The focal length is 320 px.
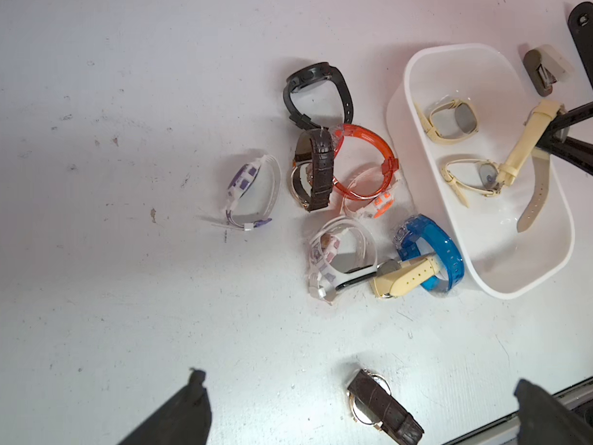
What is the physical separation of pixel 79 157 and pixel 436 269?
0.986ft

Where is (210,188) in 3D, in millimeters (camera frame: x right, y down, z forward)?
(-70, -28, 300)

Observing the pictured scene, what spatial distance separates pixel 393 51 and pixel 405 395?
1.172 ft

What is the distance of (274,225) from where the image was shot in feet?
1.000

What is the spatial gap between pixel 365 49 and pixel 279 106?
0.130 metres

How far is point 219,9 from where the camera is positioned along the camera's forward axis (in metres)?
0.334

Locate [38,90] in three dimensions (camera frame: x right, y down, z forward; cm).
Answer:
(-19.1, -9.4, 28.9)

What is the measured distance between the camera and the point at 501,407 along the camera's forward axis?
0.317m

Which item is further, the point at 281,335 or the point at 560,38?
the point at 560,38

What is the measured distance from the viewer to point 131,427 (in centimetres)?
25.8

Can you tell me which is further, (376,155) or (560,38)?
(560,38)

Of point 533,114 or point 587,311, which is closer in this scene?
point 533,114

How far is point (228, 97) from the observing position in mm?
319

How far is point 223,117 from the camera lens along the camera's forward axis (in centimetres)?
31.4

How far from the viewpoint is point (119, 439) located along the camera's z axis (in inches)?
10.03

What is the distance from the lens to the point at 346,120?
0.331 metres

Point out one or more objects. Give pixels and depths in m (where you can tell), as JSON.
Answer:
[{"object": "table", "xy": [44, 136], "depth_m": 0.283}, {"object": "loose watches", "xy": [345, 177]}]

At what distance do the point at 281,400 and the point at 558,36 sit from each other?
2.111 ft
